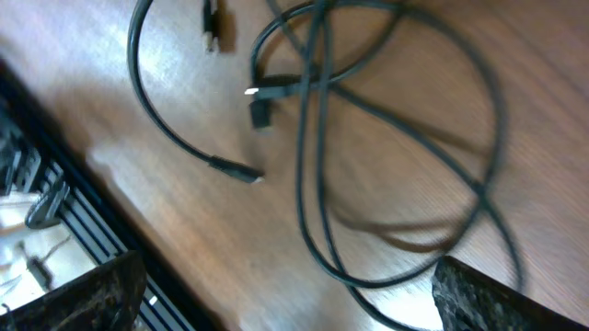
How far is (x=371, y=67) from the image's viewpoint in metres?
0.201

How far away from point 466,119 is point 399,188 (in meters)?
0.061

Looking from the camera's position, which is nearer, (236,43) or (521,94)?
(521,94)

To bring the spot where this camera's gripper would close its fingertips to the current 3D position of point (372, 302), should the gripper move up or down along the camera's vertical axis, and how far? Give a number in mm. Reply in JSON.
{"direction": "down", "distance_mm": 74}

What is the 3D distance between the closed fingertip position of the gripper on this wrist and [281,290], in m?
0.186

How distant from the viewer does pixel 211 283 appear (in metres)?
0.294

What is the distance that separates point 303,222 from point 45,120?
33.0cm

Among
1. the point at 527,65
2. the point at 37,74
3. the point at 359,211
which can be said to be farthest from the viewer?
the point at 37,74

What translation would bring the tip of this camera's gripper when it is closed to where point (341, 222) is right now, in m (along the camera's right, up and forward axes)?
(0.039, -0.011, 0.136)

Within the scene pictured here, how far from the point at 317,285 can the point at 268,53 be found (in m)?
0.191

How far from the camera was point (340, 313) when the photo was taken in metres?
0.246

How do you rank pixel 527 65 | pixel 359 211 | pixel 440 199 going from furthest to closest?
pixel 359 211, pixel 440 199, pixel 527 65

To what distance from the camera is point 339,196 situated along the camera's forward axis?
227mm

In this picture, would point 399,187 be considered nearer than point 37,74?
Yes

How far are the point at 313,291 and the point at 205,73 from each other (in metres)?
0.205

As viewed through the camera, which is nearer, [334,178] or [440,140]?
[440,140]

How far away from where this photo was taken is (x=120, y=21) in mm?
274

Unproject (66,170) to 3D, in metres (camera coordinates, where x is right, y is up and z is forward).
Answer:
(-0.246, -0.007, 0.323)

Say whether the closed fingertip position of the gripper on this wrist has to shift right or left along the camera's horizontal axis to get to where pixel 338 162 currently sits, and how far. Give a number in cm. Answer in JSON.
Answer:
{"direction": "right", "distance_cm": 3.4}

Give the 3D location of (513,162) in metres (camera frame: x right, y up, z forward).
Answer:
(0.135, 0.001, 0.180)

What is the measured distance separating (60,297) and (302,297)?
0.220 m

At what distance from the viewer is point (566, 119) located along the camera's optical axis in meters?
0.167

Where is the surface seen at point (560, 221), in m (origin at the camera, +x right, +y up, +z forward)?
(0.161, -0.034, 0.177)

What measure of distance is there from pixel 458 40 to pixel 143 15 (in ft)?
0.826

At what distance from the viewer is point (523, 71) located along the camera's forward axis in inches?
6.71

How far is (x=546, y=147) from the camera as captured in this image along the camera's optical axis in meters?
0.173

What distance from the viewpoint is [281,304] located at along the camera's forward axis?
0.267 m
